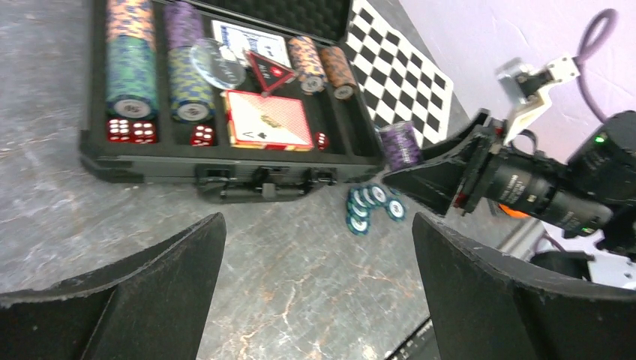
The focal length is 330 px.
**which way to nudge the arm for the teal chip located at x=358, y=226, left or right**
Right

**Left of the end effector or right of it, where's the triangular all-in marker?**
Left

**Horizontal alignment with the red die located at x=202, y=139 requires moving which way, left or right?**
Left

**What forward advance puts the fingertips level with the triangular all-in marker (m)? No need to be exact.**
~0.25 m

**Is the teal chip located at x=358, y=226 beyond where the jaws end up after a 0.28 m advance along their pointing direction?**
No

**The red die located at x=202, y=139: still ahead of the fingertips after they advance 0.3 m in the direction they face?**
No

